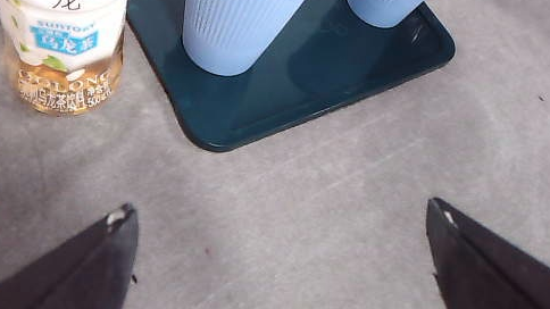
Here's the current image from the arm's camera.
(1) Estimate how far the tray at 328,60 sits to the left or right of the gripper tips.
[A] 1.4 inches to the left
[B] 1.4 inches to the right
Solution: B
(2) how far till the fingertips are even with the tray at 328,60
[A] 11.2 inches
[B] 6.8 inches
Solution: A
